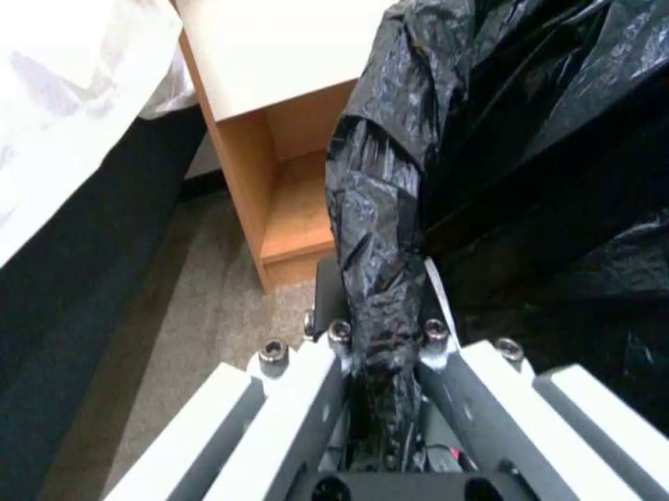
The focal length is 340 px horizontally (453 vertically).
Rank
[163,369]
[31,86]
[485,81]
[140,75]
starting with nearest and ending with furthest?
1. [485,81]
2. [31,86]
3. [140,75]
4. [163,369]

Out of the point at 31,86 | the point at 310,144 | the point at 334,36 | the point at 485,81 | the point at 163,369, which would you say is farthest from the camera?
the point at 310,144

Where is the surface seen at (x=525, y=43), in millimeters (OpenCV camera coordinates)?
(78, -63, 136)

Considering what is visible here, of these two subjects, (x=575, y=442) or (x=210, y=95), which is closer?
(x=575, y=442)

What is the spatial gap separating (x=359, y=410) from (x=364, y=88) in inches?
2.85

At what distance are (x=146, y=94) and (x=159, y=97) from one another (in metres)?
0.143

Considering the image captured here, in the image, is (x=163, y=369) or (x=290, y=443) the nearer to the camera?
(x=290, y=443)

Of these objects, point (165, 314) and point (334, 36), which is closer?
point (334, 36)

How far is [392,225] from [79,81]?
0.966 ft

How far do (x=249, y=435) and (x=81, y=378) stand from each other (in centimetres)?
38.8

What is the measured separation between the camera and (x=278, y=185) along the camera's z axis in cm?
79.8

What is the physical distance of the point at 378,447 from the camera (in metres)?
0.092

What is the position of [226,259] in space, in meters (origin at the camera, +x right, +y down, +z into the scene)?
(-0.246, 0.016, 0.784)

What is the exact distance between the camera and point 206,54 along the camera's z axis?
0.473 m

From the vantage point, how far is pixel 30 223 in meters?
0.263

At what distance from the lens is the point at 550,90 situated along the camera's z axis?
14.2cm

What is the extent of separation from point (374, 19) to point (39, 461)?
0.516 metres

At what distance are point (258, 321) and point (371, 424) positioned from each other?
1.891 ft

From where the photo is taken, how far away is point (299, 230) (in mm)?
674

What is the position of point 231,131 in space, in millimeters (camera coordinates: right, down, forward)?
(-171, -151, 574)

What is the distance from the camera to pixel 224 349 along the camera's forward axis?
24.44 inches

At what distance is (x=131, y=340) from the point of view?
0.690m

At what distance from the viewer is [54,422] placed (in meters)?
0.323
